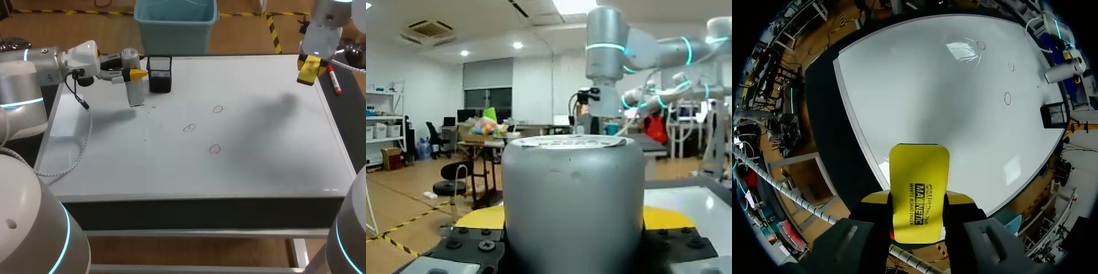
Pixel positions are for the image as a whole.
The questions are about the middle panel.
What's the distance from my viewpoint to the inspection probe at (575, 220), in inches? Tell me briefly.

The inspection probe at (575, 220) is at a depth of 2.7 in.

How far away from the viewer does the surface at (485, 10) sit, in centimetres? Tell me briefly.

The camera is separated from the surface at (485, 10) by 305.7 cm.

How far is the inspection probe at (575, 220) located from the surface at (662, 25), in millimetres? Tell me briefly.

The distance of the inspection probe at (575, 220) from the surface at (662, 25) is about 4346 mm.

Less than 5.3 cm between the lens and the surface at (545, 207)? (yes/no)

No

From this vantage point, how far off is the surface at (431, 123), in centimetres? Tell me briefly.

From the lens, the surface at (431, 123) is about 492.0 cm away.

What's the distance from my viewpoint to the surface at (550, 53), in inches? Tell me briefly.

The depth of the surface at (550, 53) is 196.2 in.

